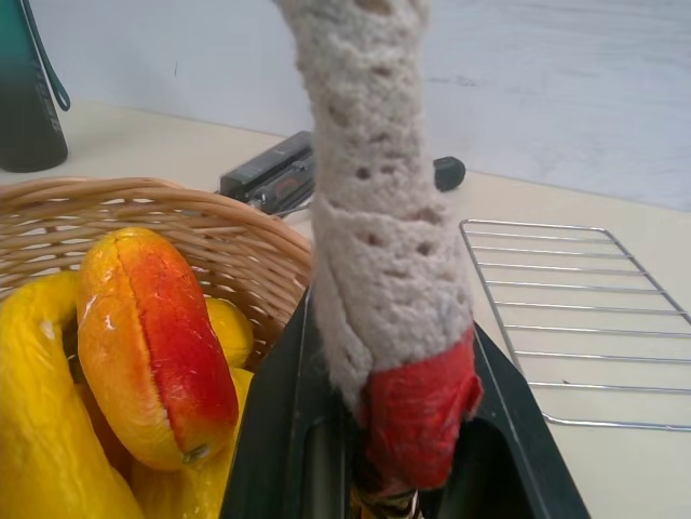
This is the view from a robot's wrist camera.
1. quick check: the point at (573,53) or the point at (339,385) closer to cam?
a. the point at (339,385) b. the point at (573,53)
a. the point at (339,385)
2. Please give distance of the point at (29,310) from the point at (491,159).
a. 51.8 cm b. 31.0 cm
a. 51.8 cm
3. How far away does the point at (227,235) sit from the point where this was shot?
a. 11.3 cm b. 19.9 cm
b. 19.9 cm
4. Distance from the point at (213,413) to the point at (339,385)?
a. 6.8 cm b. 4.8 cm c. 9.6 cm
c. 9.6 cm
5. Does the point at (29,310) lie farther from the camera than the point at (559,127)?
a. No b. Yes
a. No
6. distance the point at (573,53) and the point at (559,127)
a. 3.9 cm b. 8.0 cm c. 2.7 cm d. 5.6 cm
b. 8.0 cm
